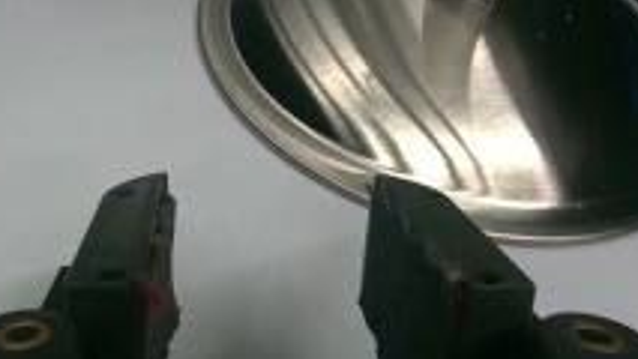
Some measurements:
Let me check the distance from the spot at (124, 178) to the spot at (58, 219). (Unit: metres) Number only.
0.018
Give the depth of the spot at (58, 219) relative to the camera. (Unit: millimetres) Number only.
132
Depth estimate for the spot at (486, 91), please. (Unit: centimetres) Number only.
17.3
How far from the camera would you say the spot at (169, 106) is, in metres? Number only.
0.161
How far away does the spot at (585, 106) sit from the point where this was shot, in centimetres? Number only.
17.8
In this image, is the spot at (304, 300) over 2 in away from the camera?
Yes
